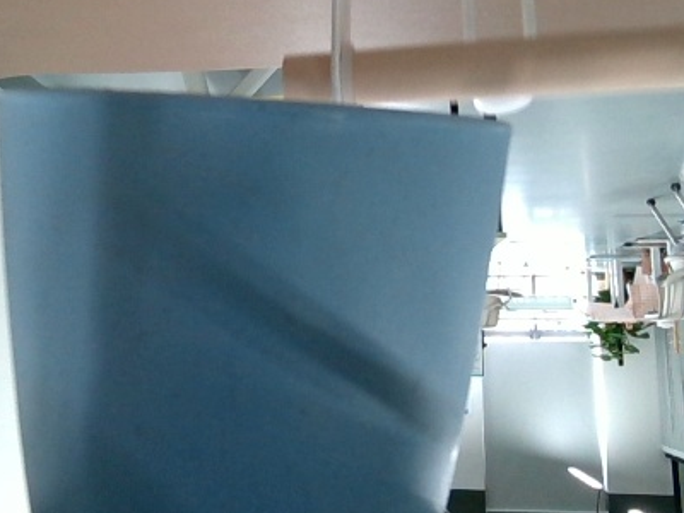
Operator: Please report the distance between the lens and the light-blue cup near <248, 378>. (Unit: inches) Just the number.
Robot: 3.1
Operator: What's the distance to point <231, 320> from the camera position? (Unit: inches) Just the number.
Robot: 3.0
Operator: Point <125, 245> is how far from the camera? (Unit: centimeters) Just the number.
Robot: 7.2
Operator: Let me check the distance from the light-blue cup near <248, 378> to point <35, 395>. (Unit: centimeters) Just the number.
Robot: 2.9
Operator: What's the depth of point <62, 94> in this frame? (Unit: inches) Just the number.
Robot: 2.8
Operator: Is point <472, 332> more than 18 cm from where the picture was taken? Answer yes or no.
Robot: No.
